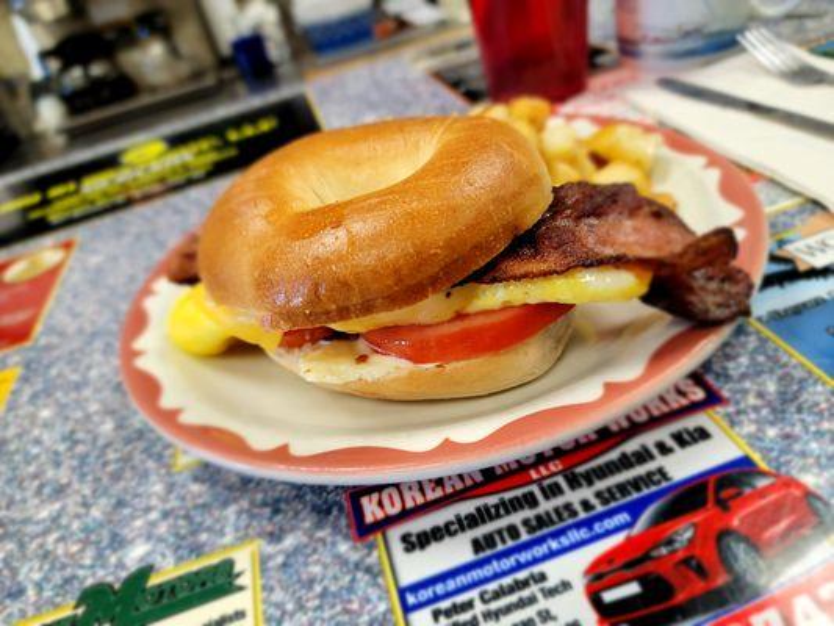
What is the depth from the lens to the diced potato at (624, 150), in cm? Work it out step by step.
Edge pixels: (589, 137), (655, 157)
Actual span parallel to the image plane ≈ 2.9 cm
Apparent span = √((655 − 589)² + (157 − 137)²) = 69 px
Focal length ≈ 590 px
Distance from the camera = focal length × actual span ÷ apparent span = 590 × 2.9 ÷ 69 = 24.8 cm
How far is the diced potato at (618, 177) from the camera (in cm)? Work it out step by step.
Edge pixels: (593, 174), (650, 188)
Actual span parallel to the image plane ≈ 2.4 cm
Apparent span = √((650 − 593)² + (188 − 174)²) = 59 px
Distance from the camera = focal length × actual span ÷ apparent span = 590 × 2.4 ÷ 59 = 24.0 cm
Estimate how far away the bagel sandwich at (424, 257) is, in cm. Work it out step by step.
Edge pixels: (166, 272), (748, 275)
Actual span parallel to the image plane ≈ 17.3 cm
Apparent span = √((748 − 166)² + (275 − 272)²) = 582 px
Distance from the camera = focal length × actual span ÷ apparent span = 590 × 17.3 ÷ 582 = 17.5 cm
